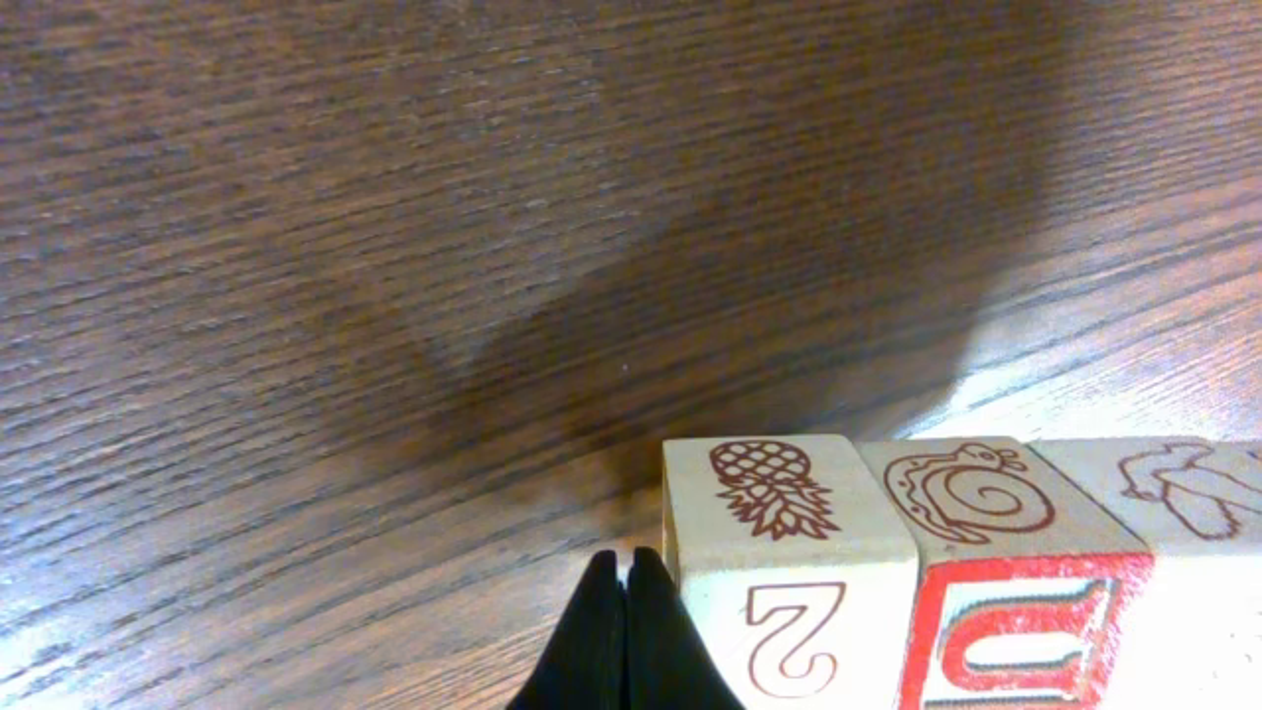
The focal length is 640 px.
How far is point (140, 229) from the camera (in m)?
0.068
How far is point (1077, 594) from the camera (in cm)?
8.3
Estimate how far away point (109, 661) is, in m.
0.081
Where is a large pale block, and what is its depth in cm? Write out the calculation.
Location: (791, 545)
Edges: (675, 575), (916, 570)
Span in pixels = sqrt((916 - 675)**2 + (575 - 570)**2) = 241 px
Real span ~ 3.1 cm
Distance from the camera = focal length * real span / span in pixels = 640 * 3.1 / 241 = 8.2 cm
